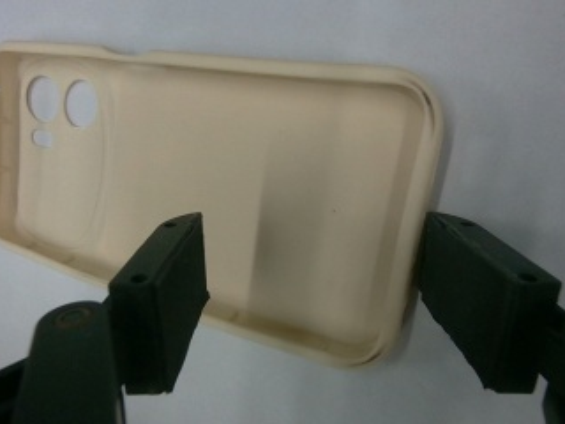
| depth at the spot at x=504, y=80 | 96 millimetres |
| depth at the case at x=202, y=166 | 133 millimetres |
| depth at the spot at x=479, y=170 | 100 millimetres |
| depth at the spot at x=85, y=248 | 159 millimetres |
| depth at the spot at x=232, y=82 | 125 millimetres |
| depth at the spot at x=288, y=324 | 127 millimetres |
